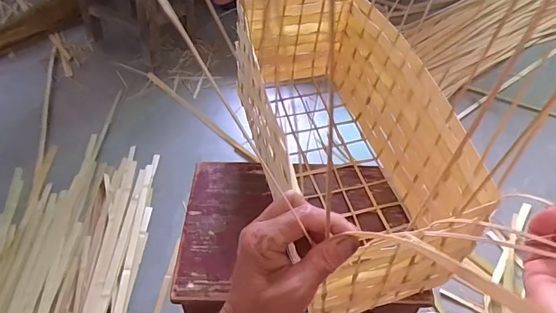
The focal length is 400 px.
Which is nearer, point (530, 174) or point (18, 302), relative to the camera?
point (18, 302)

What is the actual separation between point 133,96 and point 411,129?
0.967 meters

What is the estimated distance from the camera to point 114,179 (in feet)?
3.369

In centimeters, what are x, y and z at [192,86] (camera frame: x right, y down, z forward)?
(-26.9, -22.2, 128.6)

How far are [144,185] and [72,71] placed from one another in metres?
0.565

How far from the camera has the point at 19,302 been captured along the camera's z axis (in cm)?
88.1

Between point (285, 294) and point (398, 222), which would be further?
point (398, 222)

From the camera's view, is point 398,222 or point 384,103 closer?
point 398,222

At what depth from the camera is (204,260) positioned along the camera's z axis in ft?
1.686

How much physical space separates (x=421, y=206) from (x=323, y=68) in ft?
1.080

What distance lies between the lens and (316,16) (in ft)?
2.135

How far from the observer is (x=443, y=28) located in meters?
1.579

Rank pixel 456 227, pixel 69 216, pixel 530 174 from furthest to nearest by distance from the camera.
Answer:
pixel 530 174
pixel 69 216
pixel 456 227

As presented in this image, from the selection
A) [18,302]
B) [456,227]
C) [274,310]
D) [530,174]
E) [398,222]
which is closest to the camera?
[274,310]

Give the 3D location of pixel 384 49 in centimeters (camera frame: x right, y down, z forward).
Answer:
(15.9, -15.8, 59.0)

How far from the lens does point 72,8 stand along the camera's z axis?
1.422m

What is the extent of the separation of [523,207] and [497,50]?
650 mm

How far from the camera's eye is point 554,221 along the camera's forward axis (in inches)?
12.04

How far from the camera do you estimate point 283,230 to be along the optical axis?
30.8 centimetres

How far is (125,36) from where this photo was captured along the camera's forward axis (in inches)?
54.49

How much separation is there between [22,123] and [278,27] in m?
1.060

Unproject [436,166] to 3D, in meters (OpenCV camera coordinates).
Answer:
(0.197, 0.012, 0.490)

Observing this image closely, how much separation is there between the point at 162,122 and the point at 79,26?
0.552 m
